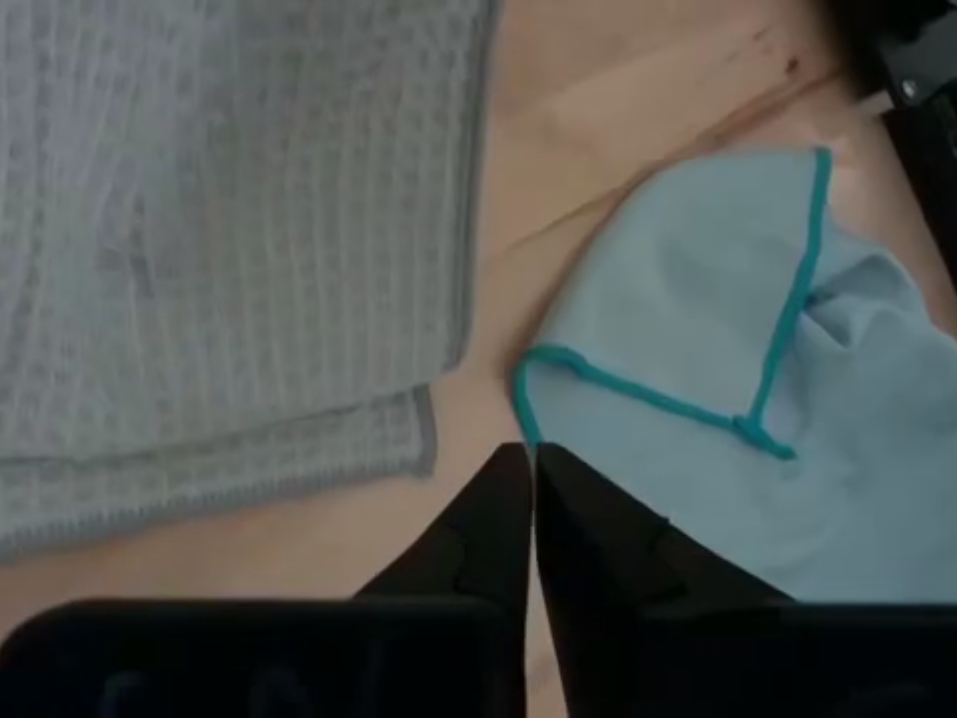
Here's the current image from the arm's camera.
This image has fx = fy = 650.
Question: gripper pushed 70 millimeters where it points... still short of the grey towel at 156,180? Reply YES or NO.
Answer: YES

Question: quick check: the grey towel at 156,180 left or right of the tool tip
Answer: left

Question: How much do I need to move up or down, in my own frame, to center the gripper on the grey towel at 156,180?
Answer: 42 millimeters up

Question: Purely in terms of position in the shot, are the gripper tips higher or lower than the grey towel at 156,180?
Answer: lower

